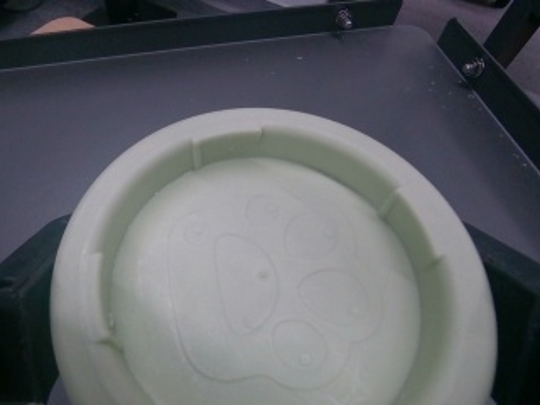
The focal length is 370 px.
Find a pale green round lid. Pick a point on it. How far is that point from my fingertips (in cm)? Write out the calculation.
Where the fingertips would meet: at (247, 223), depth ≈ 11.2 cm
Pale green round lid: at (270, 280), depth ≈ 7.0 cm
Ahead = object depth - fingertip depth = 7.0 - 11.2 = -4.2 cm
Right of the fingertips ≈ 0.1 cm
Down from the fingertips ≈ 0.8 cm
Distance = √(ahead² + right² + down²) = √((-4.2)² + 0.1² + 0.8²) = 4.3 cm
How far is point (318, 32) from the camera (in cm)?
22.8
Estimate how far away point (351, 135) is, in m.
0.078
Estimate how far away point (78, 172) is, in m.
0.173
